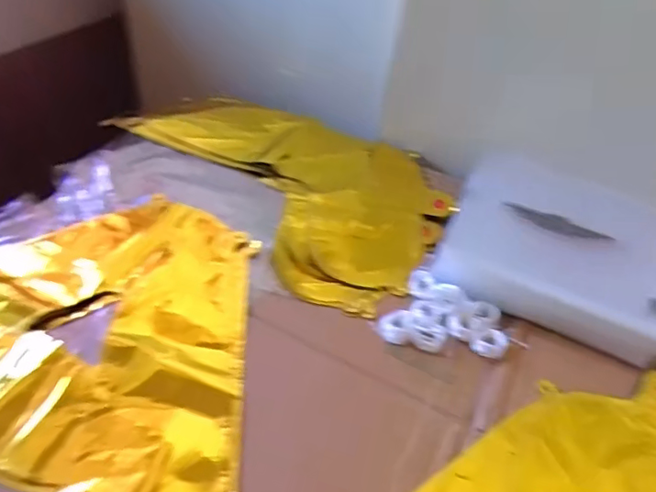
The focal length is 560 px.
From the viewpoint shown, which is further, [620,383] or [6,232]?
[6,232]

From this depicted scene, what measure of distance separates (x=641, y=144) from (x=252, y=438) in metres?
0.593

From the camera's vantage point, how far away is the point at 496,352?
489 mm

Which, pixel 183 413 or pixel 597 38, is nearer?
pixel 183 413

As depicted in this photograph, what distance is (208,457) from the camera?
40.7 centimetres

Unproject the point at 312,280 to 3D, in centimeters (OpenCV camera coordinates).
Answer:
(-1.5, 3.3, 54.1)

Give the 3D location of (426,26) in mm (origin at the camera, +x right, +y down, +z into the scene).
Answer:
(127, -285, 727)

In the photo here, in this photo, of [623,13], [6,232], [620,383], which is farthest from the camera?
[623,13]

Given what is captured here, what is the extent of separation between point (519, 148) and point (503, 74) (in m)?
0.099

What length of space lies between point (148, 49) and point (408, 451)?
2.833 ft

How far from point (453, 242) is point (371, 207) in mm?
107

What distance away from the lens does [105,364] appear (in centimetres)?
44.1

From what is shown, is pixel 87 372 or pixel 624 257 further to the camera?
pixel 624 257

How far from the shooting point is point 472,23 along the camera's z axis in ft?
2.390

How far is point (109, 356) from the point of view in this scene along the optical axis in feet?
1.459

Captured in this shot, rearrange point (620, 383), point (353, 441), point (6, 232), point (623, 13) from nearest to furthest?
point (353, 441), point (620, 383), point (6, 232), point (623, 13)

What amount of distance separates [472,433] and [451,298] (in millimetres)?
128

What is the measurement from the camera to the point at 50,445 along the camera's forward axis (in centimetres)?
41.0

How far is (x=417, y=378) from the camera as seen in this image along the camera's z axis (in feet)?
1.533

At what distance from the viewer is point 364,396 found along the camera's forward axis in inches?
17.80

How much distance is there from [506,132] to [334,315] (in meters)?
0.405

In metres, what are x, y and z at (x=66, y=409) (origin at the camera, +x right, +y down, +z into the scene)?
(-0.197, 0.123, 0.422)

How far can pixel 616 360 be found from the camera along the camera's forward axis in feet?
1.651
